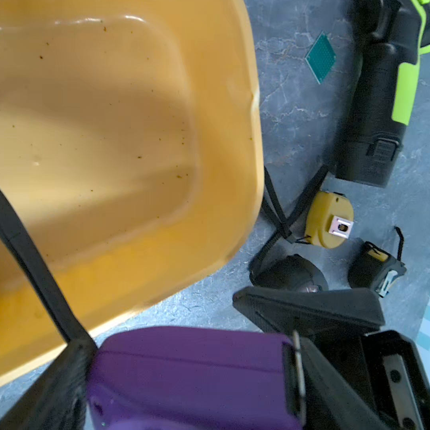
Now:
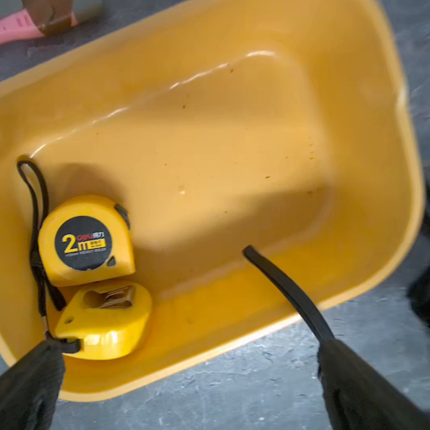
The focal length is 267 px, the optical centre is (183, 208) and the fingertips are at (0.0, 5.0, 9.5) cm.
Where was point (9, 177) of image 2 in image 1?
out of view
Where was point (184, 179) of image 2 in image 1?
[40, 147]
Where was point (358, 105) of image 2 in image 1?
[223, 99]
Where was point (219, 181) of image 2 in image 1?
[85, 155]
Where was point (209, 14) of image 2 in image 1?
out of view
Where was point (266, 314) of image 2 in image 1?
[129, 298]
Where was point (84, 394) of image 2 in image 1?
out of view
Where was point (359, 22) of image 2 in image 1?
[227, 15]
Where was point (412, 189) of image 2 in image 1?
[256, 181]
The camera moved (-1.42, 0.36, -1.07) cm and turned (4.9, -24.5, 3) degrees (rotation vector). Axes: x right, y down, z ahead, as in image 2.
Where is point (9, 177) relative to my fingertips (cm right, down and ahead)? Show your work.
Same point in image 1: out of view, so can't triangulate
Estimated depth ≈ 18.8 cm
Right of the camera ≈ -12.3 cm
Down from the camera ≈ -2.0 cm
From the fingertips = (right, down, depth) − fingertips = (-12.3, -2.0, 18.8) − (0.0, 5.0, 9.5) = (-12.3, -7.0, 9.3) cm
Would closing now pinch that exact spot? no
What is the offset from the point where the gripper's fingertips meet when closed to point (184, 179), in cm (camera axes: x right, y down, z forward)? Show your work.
Same point in image 1: (40, 147)
Lens distortion: small
Corrected for the turn = (40, 147) rotated by (-4.9, 24.5, -3) degrees = (165, 180)
Parallax in x = 165 − 184 = -19 px
Pixels from centre = 165 − 183 = -18 px
Depth = (focal length × move right − pixels from centre × move ahead) ÷ parallax = (267 × (-1.42) − (-18) × (-1.07)) ÷ (-19) = (-379.14 − 19.26) ÷ (-19) = -398.4 ÷ (-19) = 21.0 cm
Right of the camera = (x − centre x) × depth ÷ focal length = (184 − 183) × 21.0 ÷ 267 = 0.1 cm
Down from the camera = (y − centre y) × depth ÷ focal length = (179 − 208) × 21.0 ÷ 267 = -2.3 cm
From the fingertips = (right, down, depth) − fingertips = (0.1, -2.3, 21.0) − (0.0, 5.0, 9.5) = (0.1, -7.3, 11.5) cm
Would closing now pinch that exact spot? no
